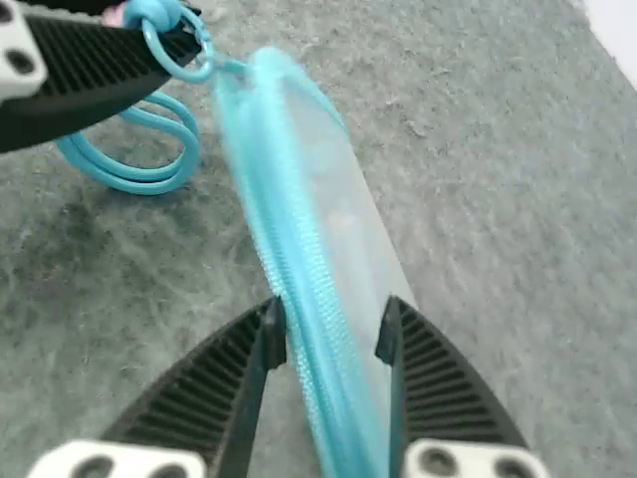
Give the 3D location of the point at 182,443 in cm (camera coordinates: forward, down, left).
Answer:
(7.6, 3.5, 2.5)

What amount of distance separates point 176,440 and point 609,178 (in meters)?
0.38

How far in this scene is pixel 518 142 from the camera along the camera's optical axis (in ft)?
1.06

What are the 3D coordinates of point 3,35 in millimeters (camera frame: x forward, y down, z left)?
(81, -37, 59)

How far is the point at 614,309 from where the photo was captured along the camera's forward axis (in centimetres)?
31.1

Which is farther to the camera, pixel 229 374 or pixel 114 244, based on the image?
pixel 114 244

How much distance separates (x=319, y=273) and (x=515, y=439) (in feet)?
0.27

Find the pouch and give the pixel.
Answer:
(328, 229)

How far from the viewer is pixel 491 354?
0.26m

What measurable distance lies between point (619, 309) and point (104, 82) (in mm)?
339

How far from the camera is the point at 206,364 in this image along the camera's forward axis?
0.10m

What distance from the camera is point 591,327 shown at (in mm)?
297

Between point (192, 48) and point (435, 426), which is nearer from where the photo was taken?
point (435, 426)

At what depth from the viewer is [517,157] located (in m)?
0.32

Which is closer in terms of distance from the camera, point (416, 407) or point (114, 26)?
point (416, 407)

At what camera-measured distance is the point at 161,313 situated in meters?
0.20

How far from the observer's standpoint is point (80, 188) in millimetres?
204

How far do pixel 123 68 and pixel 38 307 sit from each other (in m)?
0.12
